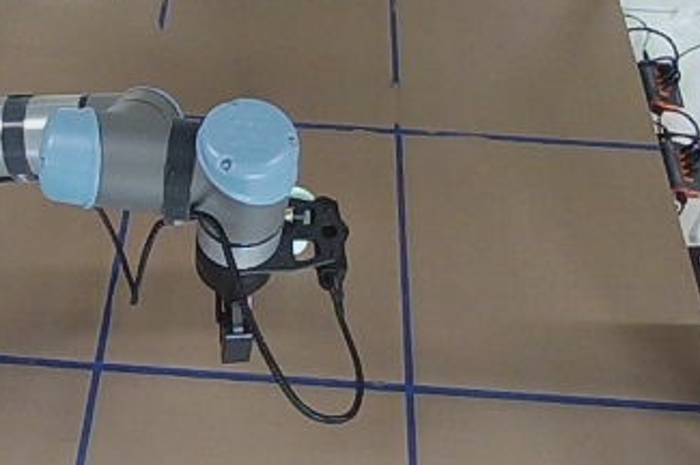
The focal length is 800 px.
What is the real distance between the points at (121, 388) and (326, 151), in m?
0.458
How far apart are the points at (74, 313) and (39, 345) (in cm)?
6.0
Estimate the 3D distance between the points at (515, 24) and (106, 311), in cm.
84.3
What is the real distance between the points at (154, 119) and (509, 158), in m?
0.764
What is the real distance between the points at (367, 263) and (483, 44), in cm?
47.1
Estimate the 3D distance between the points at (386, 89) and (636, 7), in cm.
60.8
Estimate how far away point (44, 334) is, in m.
1.046
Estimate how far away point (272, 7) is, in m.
1.394
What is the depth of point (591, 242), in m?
1.130
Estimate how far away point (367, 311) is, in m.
1.069
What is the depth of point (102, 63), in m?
1.318
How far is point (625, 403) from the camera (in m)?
0.998
